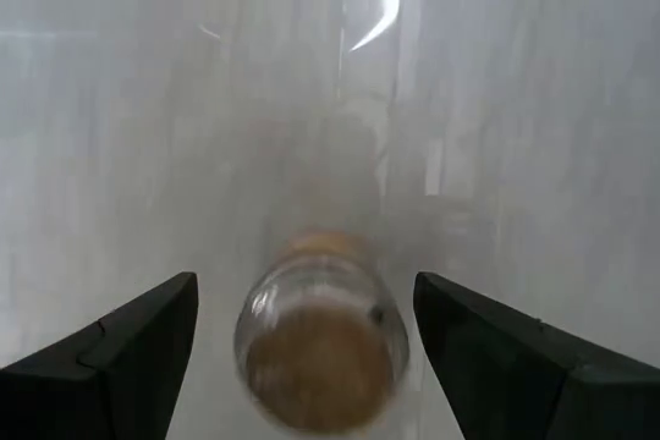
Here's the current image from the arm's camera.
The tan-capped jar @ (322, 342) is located 0.03 m from the end effector's fingertips.
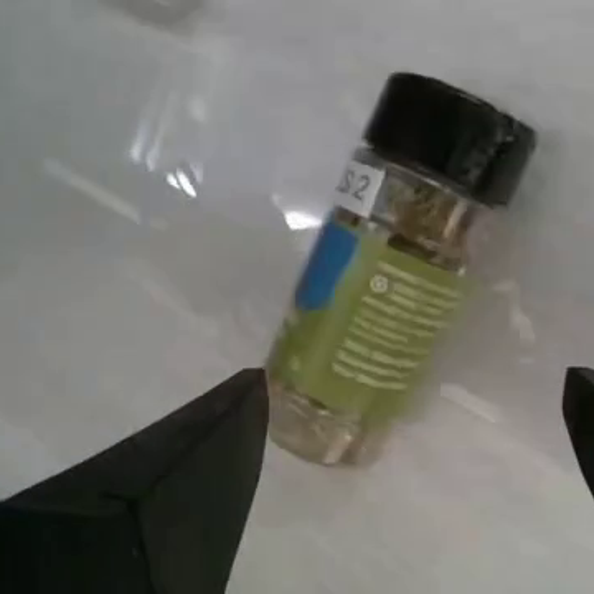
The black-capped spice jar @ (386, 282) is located 0.04 m from the end effector's fingertips.
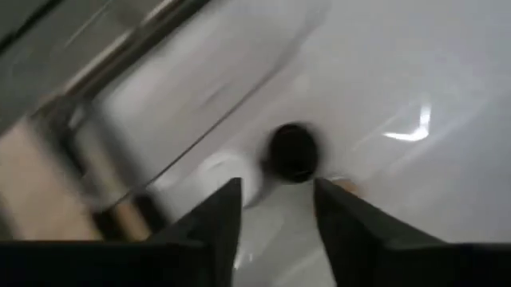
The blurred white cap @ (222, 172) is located 0.20 m from the end effector's fingertips.
